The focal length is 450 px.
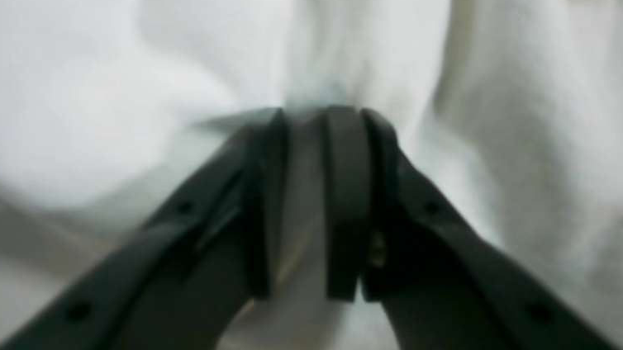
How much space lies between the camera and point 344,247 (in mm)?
89

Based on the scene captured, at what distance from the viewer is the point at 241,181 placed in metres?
0.090

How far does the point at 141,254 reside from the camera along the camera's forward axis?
70mm

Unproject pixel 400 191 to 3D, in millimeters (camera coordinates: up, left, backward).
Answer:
(-3, -17, -85)

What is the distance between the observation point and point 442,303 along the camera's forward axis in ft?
0.239

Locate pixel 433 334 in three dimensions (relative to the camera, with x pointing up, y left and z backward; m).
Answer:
(-0.027, -0.021, -0.076)

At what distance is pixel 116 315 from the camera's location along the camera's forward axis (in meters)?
0.060

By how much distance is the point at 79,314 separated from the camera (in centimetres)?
6.2

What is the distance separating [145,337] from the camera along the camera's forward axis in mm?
65

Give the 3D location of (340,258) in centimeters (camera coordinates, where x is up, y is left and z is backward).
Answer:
(-1.7, -0.6, -9.0)

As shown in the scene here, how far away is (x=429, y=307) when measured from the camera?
0.253ft

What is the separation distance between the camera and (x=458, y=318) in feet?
0.223
